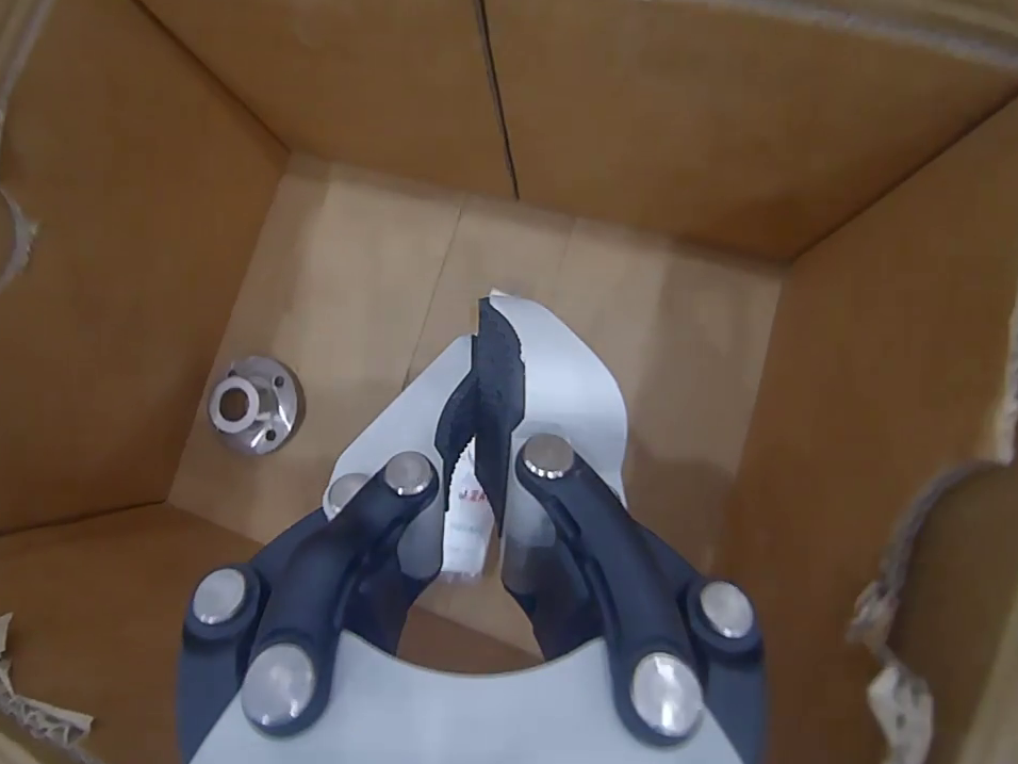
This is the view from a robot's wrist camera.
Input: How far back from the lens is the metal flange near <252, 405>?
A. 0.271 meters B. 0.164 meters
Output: A. 0.271 meters
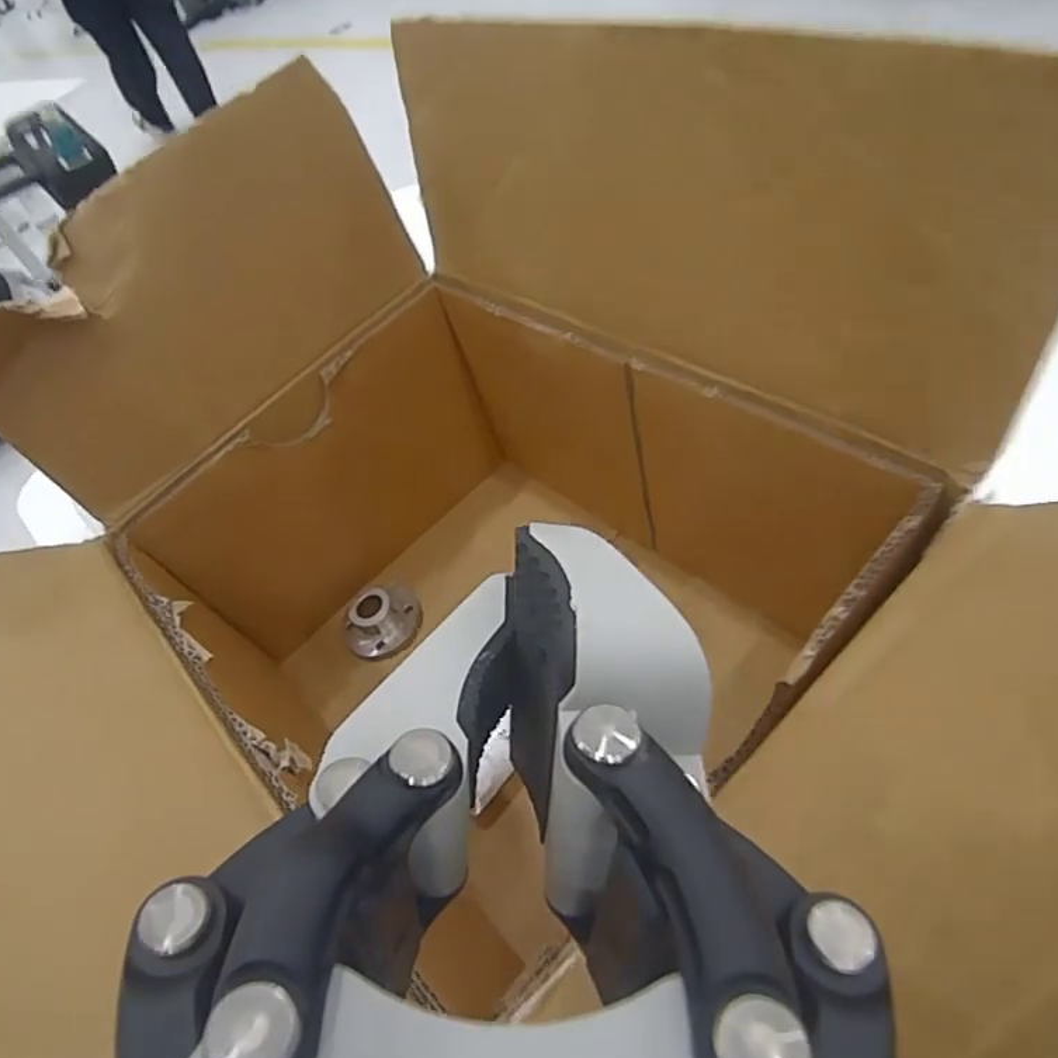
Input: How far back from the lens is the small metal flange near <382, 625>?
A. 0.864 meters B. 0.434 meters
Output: B. 0.434 meters
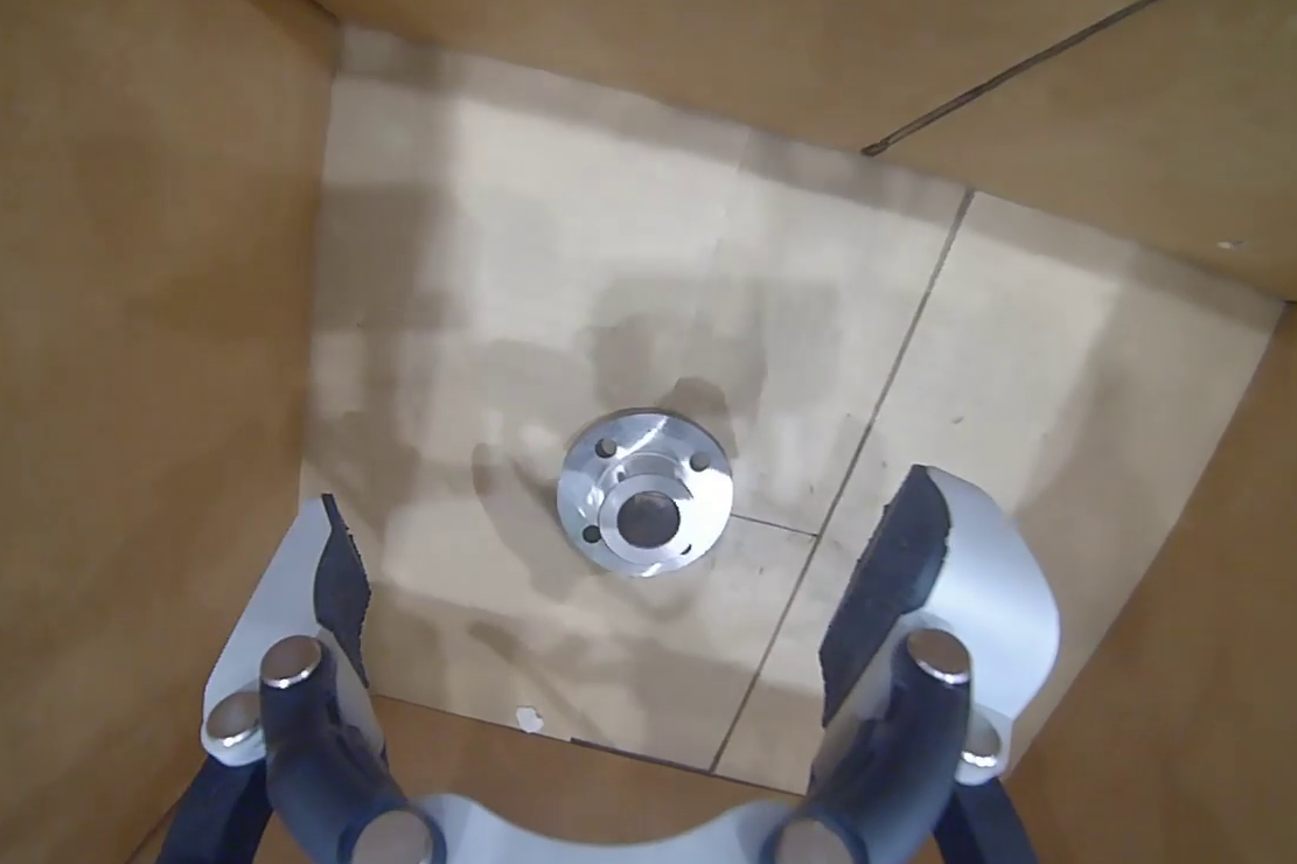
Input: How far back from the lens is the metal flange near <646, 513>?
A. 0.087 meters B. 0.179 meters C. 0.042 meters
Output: B. 0.179 meters
